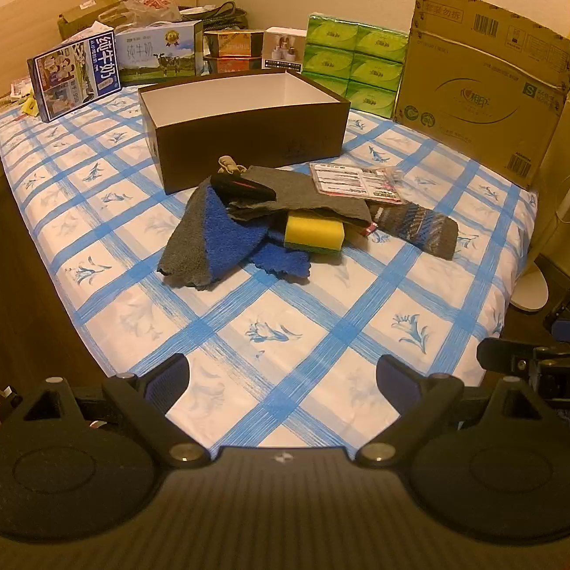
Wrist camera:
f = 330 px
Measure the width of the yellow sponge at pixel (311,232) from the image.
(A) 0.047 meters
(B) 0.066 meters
(A) 0.047 meters

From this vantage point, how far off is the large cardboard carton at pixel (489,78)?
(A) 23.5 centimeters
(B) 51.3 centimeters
(B) 51.3 centimeters

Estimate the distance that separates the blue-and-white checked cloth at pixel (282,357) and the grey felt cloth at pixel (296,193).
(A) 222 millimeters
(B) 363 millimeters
(A) 222 millimeters

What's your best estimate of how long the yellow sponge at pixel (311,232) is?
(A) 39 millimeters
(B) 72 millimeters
(B) 72 millimeters

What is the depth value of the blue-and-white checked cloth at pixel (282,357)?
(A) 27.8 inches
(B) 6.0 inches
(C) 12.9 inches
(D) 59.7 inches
(C) 12.9 inches

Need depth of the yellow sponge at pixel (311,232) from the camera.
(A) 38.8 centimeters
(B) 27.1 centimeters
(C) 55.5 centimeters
(A) 38.8 centimeters

